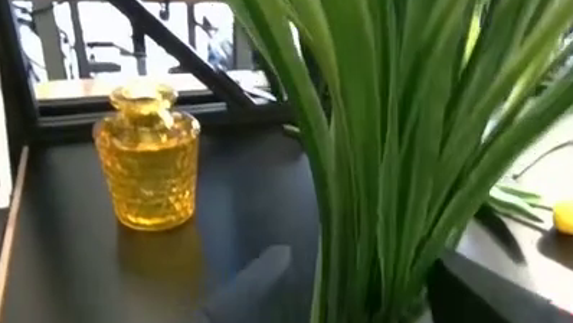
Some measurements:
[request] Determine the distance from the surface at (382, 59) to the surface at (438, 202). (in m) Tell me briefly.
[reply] roughly 0.029 m
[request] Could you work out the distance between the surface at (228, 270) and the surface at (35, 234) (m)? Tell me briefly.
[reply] About 0.151 m, straight-line.
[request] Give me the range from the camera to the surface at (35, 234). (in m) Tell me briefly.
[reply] About 0.363 m.
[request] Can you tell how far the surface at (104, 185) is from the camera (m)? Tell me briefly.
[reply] Looks like 0.427 m.
